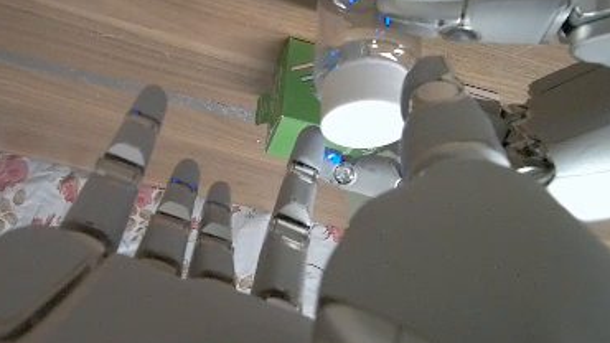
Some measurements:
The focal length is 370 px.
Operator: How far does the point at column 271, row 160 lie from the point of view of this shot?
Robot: 0.494 meters
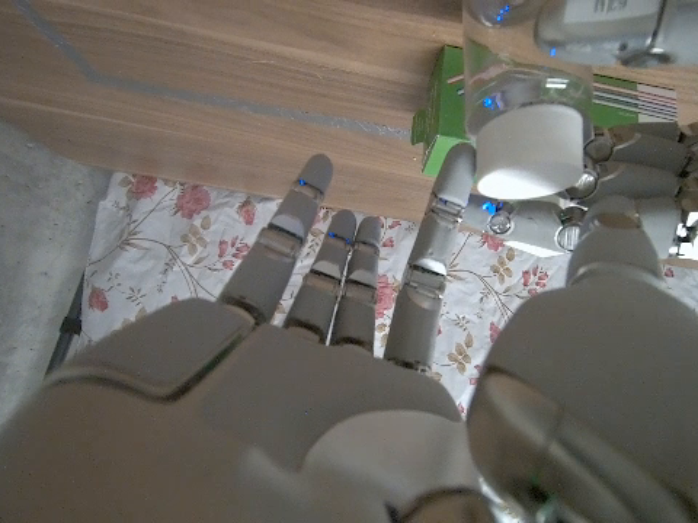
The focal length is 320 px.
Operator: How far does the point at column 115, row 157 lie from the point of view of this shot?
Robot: 0.565 meters
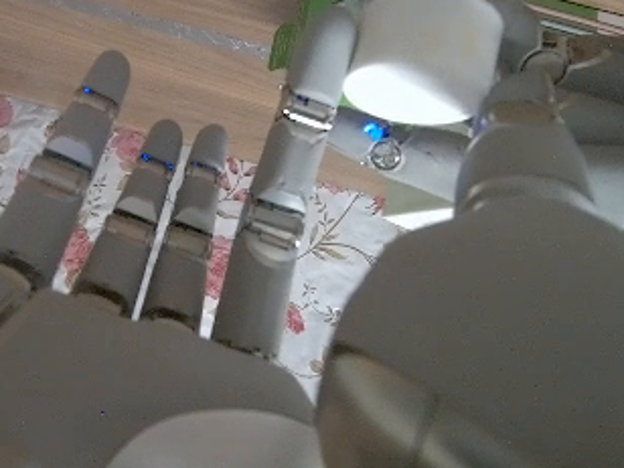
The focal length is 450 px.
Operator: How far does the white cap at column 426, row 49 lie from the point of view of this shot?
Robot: 0.126 meters
